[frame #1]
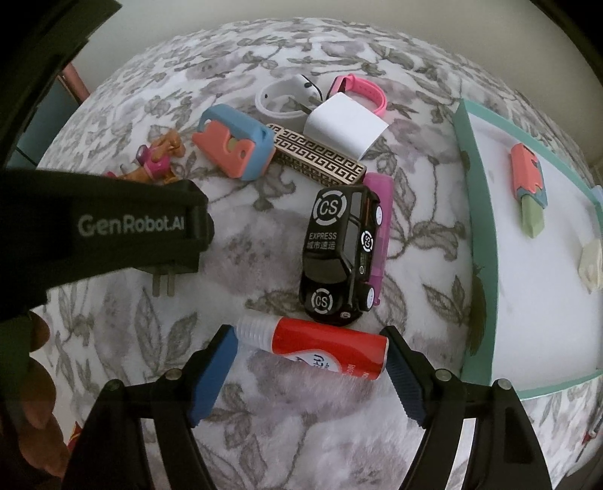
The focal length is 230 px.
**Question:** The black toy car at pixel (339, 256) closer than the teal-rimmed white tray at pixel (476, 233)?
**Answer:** yes

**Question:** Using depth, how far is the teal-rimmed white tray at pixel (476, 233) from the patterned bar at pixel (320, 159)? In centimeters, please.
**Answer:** 11

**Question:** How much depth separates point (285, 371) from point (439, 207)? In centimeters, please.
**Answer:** 2

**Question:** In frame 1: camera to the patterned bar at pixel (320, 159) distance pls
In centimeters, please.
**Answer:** 13

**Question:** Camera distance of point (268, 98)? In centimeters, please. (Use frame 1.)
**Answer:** 16

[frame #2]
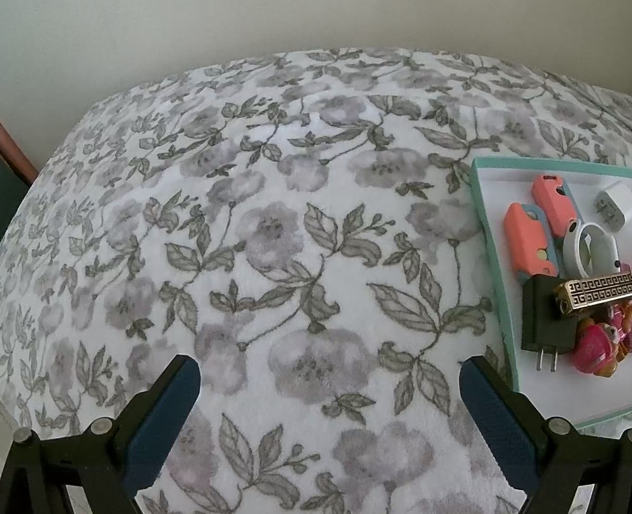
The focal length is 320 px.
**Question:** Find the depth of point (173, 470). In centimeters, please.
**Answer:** 20

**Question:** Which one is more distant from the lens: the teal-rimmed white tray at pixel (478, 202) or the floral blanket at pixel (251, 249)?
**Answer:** floral blanket

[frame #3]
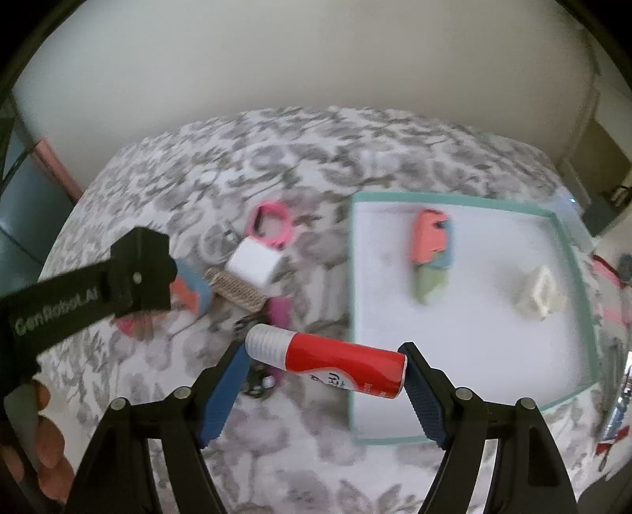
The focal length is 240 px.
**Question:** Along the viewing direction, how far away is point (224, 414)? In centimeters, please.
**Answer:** 7

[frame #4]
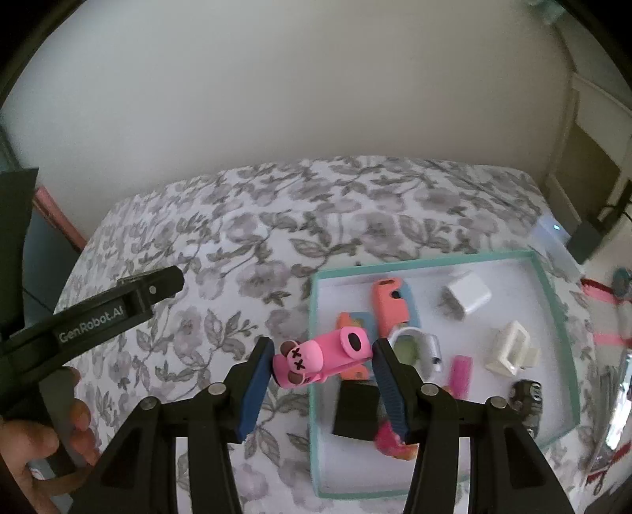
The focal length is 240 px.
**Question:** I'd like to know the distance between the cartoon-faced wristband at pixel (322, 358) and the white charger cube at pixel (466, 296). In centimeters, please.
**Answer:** 19

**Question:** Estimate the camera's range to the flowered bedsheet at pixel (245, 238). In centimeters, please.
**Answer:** 36

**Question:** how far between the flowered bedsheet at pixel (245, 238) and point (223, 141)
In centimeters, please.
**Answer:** 30

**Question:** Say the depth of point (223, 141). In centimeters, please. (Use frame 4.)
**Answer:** 47

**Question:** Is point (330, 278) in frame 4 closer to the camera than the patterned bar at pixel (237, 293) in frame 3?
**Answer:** no

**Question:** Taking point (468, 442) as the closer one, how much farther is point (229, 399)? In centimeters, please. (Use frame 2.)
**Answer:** 5

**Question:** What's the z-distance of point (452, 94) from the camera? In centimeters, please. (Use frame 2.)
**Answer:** 35

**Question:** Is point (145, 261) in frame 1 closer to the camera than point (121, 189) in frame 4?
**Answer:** yes

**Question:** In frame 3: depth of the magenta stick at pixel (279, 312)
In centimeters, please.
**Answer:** 22

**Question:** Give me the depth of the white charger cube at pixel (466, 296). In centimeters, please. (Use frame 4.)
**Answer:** 22

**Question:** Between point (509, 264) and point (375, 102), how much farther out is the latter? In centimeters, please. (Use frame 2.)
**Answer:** 11

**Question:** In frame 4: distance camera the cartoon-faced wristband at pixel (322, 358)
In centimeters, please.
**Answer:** 10

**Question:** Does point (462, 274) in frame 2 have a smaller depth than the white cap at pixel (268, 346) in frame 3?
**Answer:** no

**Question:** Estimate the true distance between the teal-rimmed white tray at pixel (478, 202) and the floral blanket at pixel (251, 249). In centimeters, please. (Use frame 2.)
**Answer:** 20

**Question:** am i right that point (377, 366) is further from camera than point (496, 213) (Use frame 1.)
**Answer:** no

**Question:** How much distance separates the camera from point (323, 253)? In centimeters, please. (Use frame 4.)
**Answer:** 32

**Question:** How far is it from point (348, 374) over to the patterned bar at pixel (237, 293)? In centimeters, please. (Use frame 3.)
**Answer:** 16

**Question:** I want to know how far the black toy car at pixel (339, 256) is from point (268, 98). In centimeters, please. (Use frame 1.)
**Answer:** 16

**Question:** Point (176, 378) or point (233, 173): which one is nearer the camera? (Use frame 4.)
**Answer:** point (176, 378)

